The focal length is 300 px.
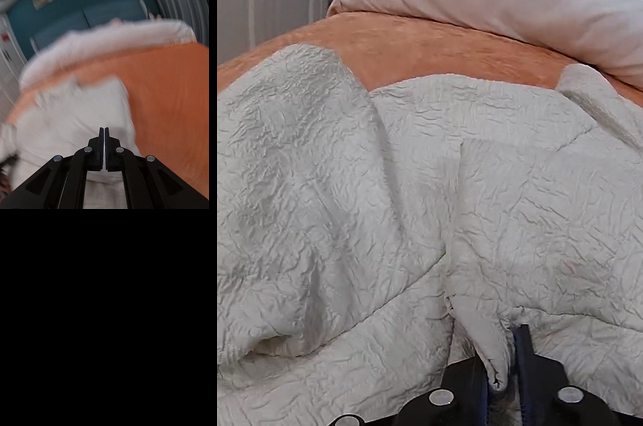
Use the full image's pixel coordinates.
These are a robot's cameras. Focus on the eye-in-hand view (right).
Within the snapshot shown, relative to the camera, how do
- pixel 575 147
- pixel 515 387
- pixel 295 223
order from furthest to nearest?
pixel 575 147 → pixel 295 223 → pixel 515 387

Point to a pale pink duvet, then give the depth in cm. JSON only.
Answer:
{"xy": [597, 21], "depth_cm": 44.4}

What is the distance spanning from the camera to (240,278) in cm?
9.7

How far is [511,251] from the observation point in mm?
122

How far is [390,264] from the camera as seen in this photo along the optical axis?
0.416 feet

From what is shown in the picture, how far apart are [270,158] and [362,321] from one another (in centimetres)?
9.1

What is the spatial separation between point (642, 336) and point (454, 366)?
8.3 cm

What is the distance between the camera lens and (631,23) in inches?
16.28

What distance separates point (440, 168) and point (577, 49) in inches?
20.79

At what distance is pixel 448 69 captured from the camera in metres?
0.354

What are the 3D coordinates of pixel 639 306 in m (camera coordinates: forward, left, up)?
(0.107, -0.092, -0.039)

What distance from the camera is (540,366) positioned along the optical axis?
0.080 metres

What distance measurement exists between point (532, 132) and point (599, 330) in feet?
0.461

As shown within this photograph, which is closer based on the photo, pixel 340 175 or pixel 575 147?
pixel 340 175

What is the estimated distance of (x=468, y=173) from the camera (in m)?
0.151

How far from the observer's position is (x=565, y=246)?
12.4 centimetres

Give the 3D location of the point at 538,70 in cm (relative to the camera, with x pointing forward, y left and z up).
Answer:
(40.7, -14.9, 22.3)

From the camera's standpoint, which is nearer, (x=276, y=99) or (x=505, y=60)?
(x=276, y=99)

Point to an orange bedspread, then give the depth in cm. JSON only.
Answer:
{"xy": [449, 51], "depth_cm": 41.7}
